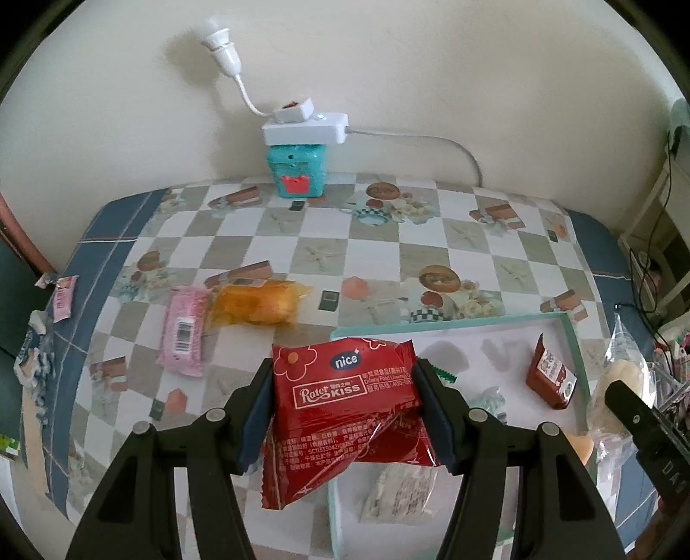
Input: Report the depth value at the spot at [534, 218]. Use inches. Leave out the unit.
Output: 14.0
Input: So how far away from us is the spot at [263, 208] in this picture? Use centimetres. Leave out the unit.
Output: 37.7
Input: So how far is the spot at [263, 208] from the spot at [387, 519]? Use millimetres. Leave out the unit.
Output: 423
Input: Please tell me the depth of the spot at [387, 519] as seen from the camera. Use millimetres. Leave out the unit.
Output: 171
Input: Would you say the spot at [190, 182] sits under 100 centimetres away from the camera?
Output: Yes.
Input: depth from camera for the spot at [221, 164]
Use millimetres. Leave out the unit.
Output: 402
